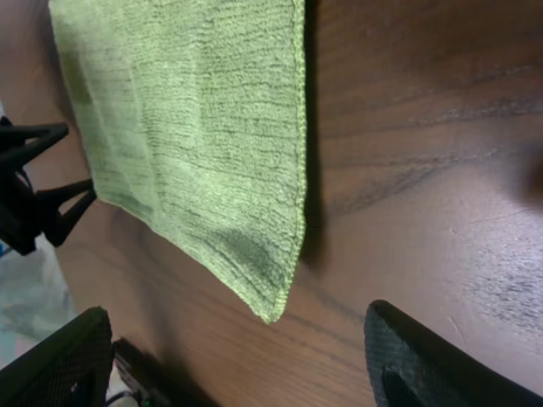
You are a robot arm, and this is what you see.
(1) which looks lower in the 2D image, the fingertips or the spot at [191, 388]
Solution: the spot at [191, 388]
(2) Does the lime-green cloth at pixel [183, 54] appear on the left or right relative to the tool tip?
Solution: left
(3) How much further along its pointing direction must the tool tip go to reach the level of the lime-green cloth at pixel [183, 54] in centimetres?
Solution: 14.9 cm
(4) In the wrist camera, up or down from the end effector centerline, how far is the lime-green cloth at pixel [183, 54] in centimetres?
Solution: up 5.5 cm
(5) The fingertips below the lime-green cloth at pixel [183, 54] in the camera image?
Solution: yes
